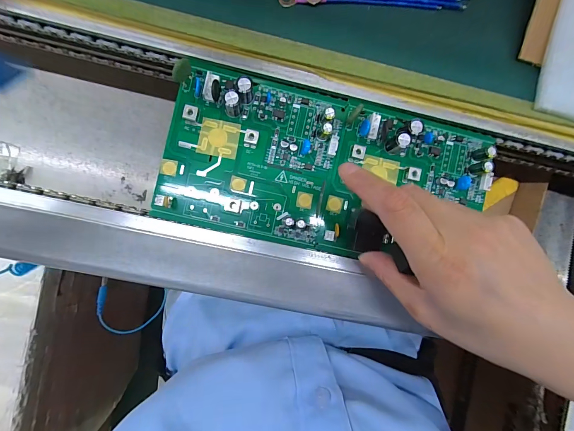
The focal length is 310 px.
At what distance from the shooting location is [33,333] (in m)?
0.442

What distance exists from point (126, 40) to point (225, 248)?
175 mm

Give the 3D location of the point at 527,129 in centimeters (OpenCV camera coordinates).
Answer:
(19.7, -7.0, 25.3)

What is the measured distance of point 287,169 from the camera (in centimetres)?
24.3

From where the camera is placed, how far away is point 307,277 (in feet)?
0.760

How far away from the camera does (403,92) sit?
241mm

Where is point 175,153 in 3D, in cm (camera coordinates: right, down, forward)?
(-8.5, -4.7, 23.5)

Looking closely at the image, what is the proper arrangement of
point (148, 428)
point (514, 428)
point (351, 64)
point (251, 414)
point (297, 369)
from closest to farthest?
point (148, 428)
point (251, 414)
point (297, 369)
point (351, 64)
point (514, 428)

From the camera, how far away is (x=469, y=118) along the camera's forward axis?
253mm

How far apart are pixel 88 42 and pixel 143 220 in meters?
0.144

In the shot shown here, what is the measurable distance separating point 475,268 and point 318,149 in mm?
140

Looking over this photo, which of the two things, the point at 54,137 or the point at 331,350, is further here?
the point at 54,137

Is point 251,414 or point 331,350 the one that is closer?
point 251,414

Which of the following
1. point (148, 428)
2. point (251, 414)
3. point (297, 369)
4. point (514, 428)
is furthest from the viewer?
point (514, 428)

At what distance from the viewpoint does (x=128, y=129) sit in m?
0.332

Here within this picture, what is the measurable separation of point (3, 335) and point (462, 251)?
0.584 metres

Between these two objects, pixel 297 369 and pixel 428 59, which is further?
pixel 428 59

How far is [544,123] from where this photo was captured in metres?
0.249

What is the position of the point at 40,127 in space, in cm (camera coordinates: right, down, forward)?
(-26.0, -9.3, 32.5)

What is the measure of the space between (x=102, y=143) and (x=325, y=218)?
0.257 m

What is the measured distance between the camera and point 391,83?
0.779 ft

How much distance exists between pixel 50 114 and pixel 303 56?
27.8 centimetres

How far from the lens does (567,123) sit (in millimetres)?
246
